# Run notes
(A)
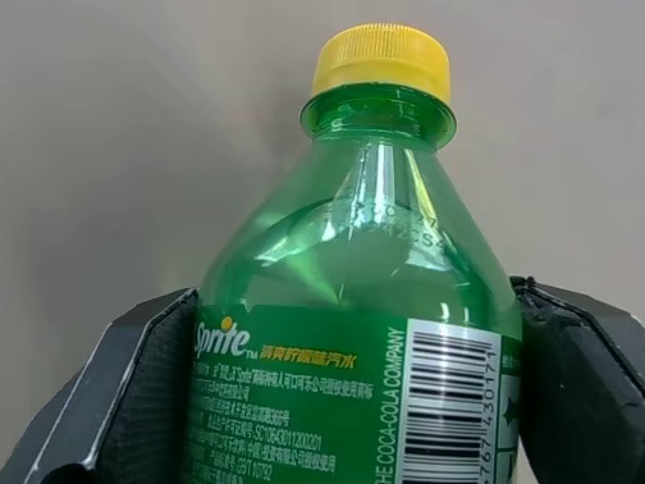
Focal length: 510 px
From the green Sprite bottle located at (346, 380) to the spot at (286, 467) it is 0.015 m.
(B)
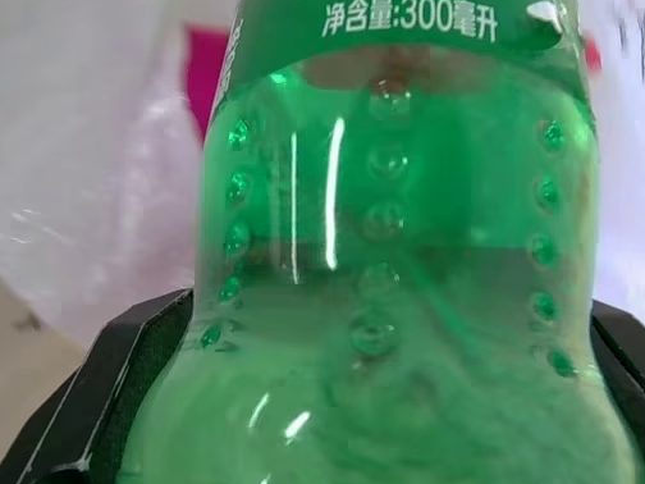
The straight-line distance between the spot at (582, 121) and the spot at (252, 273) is 0.053 m.
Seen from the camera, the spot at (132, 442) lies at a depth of 0.063 m.
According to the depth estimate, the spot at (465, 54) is 0.068 m from the camera.
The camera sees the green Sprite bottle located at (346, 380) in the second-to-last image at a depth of 0.068 m.
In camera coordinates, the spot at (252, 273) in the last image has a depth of 0.070 m.
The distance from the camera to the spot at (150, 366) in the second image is 0.072 m.
